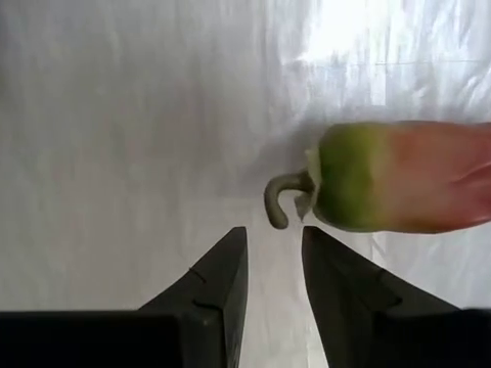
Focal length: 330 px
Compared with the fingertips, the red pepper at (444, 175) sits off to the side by 5 centimeters right.
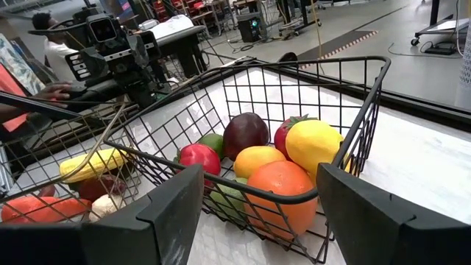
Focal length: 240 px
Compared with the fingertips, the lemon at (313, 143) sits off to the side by 6 centimeters right.
